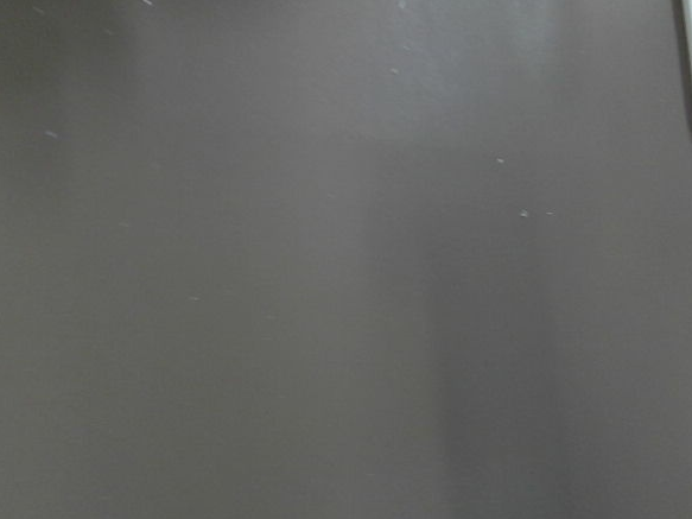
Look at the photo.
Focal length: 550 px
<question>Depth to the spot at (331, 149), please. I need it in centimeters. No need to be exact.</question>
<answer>I'd say 40 centimeters.</answer>
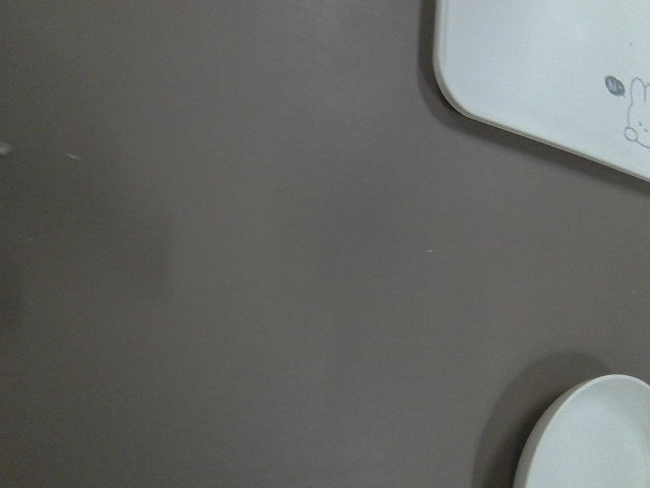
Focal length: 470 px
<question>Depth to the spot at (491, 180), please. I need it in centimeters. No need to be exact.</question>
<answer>I'd say 34 centimeters.</answer>
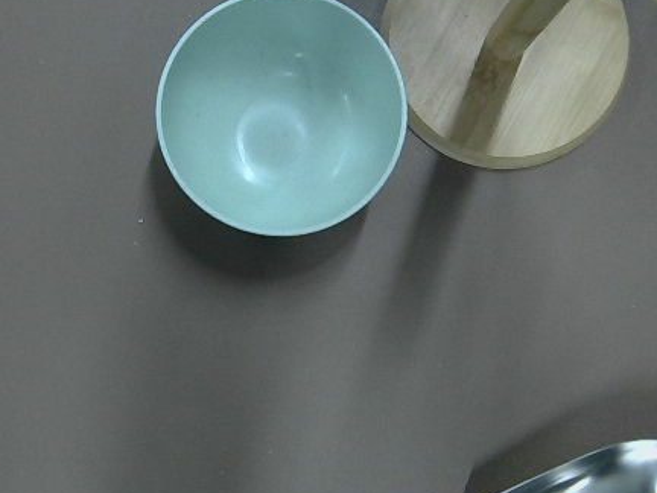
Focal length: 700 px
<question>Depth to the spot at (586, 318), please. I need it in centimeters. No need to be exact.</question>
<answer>I'd say 43 centimeters.</answer>
